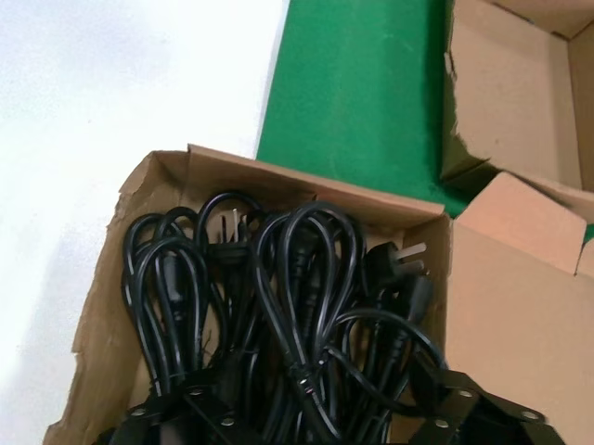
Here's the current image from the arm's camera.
the empty box at pixel (520, 83) distance from lens: 0.392 m
viewer distance to the box wall at pixel (131, 198): 0.214 m
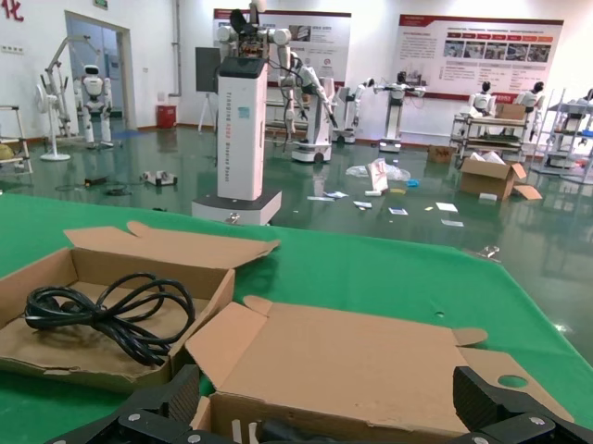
the surface at (102, 200) distance from lens: 3.408 m
viewer distance to the lid at pixel (351, 360): 0.379 m
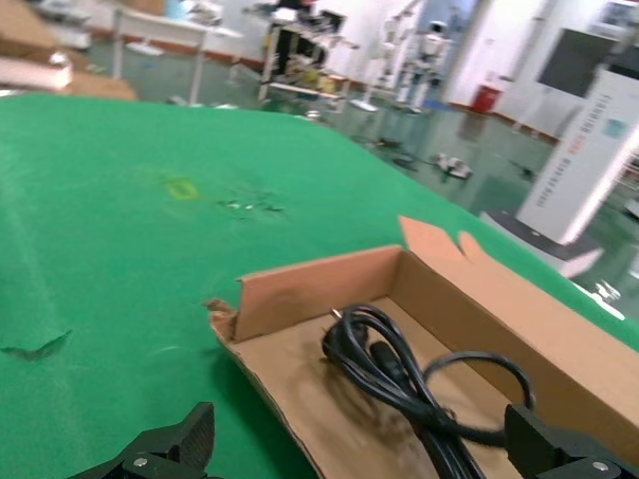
the surface at (442, 149) distance from lens: 4.597 m
viewer distance to the box at pixel (304, 293): 0.319 m
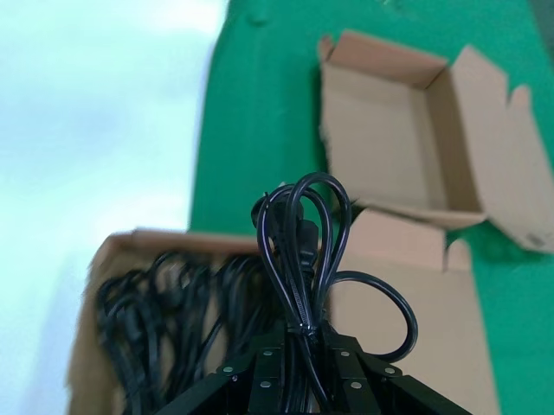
the surface at (72, 94) distance from lens: 0.371 m
viewer distance to the surface at (535, 156): 0.554 m
